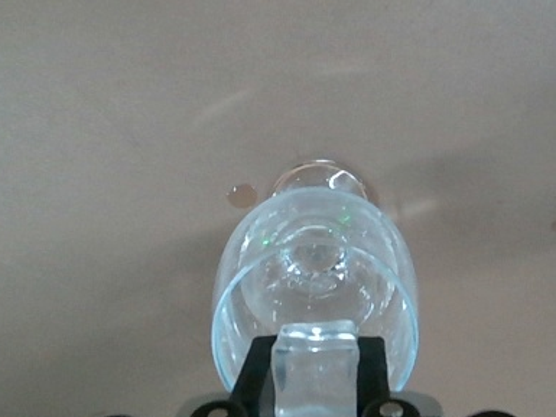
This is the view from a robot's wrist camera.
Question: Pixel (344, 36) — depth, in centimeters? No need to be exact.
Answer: It's about 35 cm away.

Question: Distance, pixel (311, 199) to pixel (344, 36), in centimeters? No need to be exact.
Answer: It's about 19 cm.

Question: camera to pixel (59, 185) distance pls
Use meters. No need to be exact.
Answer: Around 0.38 m.

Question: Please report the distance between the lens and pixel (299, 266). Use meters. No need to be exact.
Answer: Roughly 0.18 m.

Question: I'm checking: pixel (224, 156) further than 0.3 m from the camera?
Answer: yep

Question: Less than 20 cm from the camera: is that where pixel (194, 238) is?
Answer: nope

